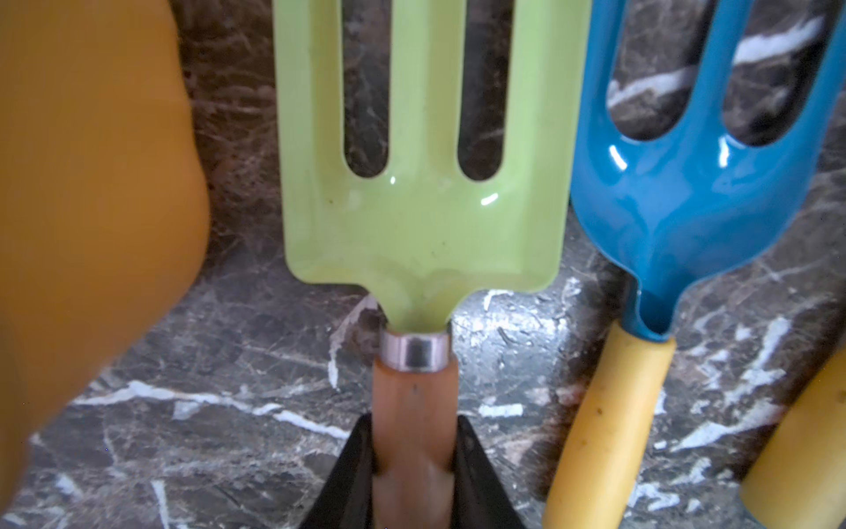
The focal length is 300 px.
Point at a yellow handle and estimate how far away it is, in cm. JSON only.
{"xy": [609, 432], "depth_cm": 10.6}
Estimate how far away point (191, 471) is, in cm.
13.1
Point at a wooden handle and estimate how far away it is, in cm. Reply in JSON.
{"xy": [415, 399], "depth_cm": 7.0}
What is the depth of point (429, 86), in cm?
6.9
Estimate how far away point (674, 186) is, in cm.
8.6
